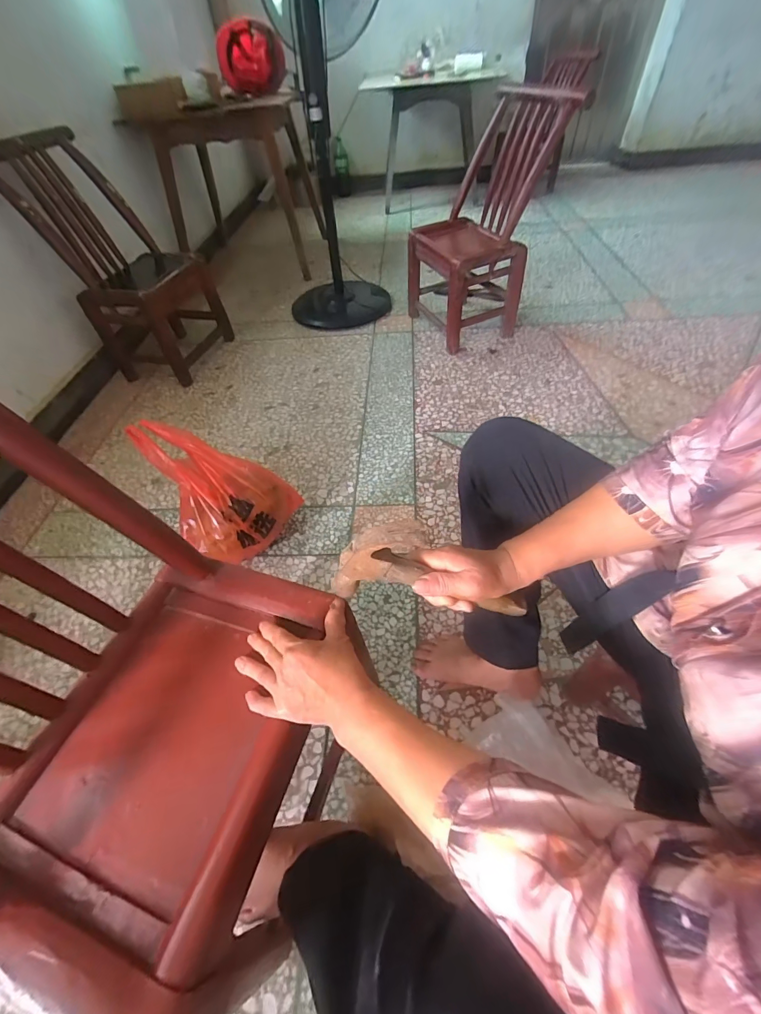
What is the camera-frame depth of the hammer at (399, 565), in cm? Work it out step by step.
Edge pixels: (331, 585), (525, 605)
Actual span across the view: about 21.2 cm
Span in pixels = sqrt((525 - 331)^2 + (605 - 585)^2) = 195 px
Focal length: about 380 px
Depth = focal length * actual span / span in pixels = 380 * 21.2 / 195 = 41.3 cm
